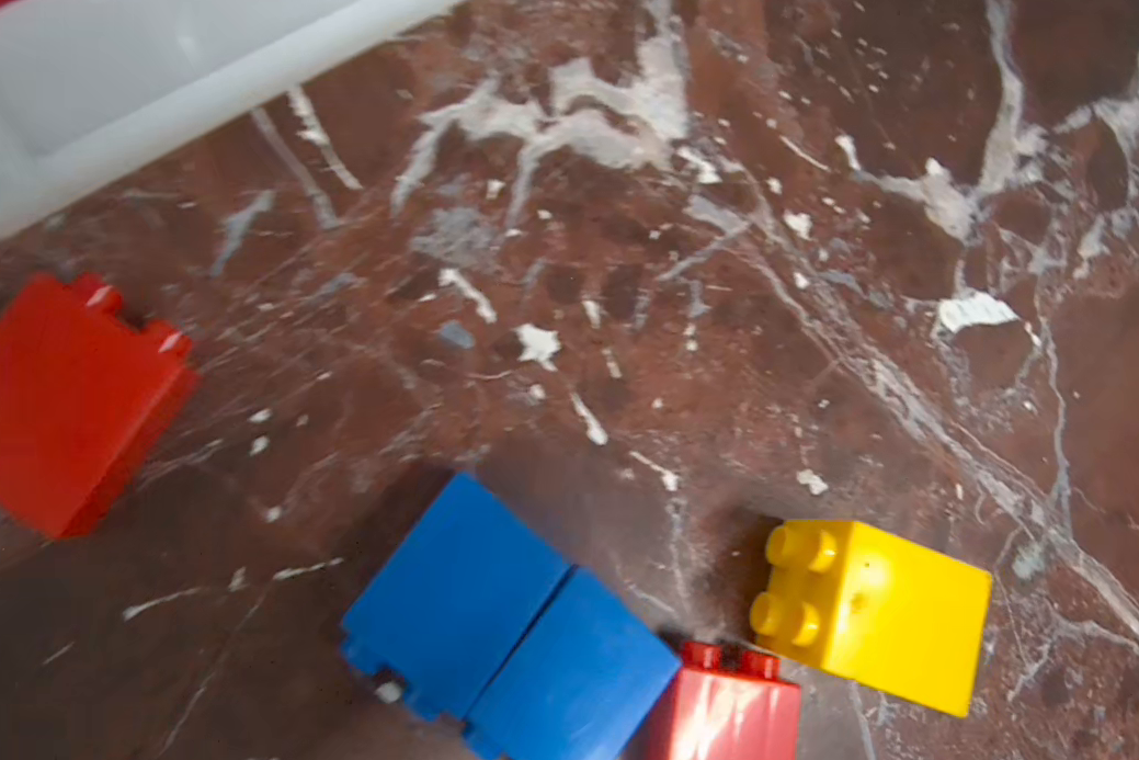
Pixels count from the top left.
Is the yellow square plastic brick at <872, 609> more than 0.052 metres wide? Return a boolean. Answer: False
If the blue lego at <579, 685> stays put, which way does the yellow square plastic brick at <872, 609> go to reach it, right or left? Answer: Left.
